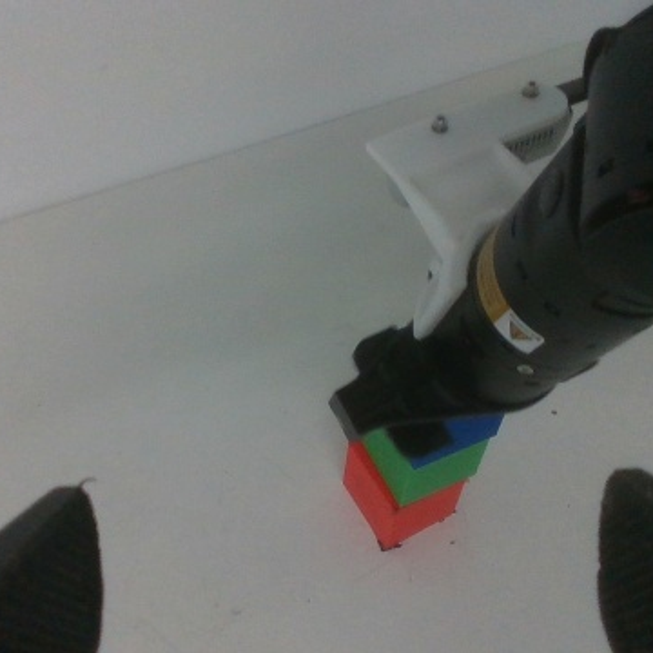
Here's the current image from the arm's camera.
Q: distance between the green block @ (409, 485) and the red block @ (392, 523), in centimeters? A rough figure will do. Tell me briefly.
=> ~4 cm
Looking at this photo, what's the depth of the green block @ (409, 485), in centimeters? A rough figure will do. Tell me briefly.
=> Depth: 43 cm.
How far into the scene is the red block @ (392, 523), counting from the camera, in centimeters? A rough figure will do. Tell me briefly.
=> The red block @ (392, 523) sits about 46 cm away.
